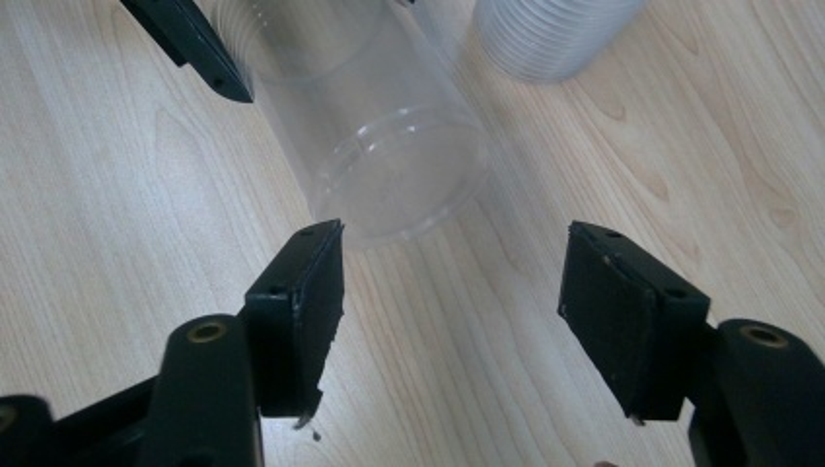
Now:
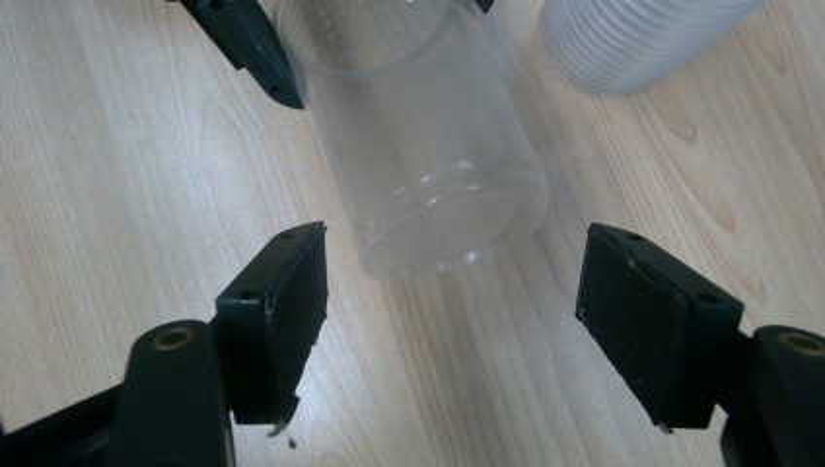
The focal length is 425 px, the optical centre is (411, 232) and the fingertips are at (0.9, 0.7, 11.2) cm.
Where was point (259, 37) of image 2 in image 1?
[199, 29]
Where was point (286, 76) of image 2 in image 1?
[230, 69]
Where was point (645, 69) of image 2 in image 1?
[571, 55]
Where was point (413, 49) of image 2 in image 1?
[354, 48]
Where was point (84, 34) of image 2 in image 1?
[31, 53]
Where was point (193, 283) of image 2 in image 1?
[156, 287]
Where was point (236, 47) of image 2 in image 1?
[175, 36]
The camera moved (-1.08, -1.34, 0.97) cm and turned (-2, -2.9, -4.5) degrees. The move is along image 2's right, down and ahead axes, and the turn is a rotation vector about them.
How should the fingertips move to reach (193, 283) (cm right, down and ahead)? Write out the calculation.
Match in image 1: (156, 287)
Lens distortion: small
With the camera's turn undone = (156, 287) rotated by (2, 2.9, 4.5) degrees = (182, 252)
Parallax in y = 252 − 283 = -31 px
Pixels from centre = 252 − 232 = 20 px
Depth = (focal length × move down − pixels from centre × move ahead) / parallax = (425 × (-1.34) − 20 × 0.97) / (-31) = (-569.5 − 19.4) / (-31) = -588.9 / (-31) = 19.0 cm
Right of the camera = (x − centre x) × depth / focal length = (193 − 411) × 19.0 / 425 = -9.7 cm
Down from the camera = (y − centre y) × depth / focal length = (283 − 232) × 19.0 / 425 = 2.3 cm
Offset = (right, down, depth) − fingertips = (-9.7, 2.3, 19.0) − (0.9, 0.7, 11.2) = (-10.6, 1.6, 7.8) cm
Would closing now pinch that exact spot? no
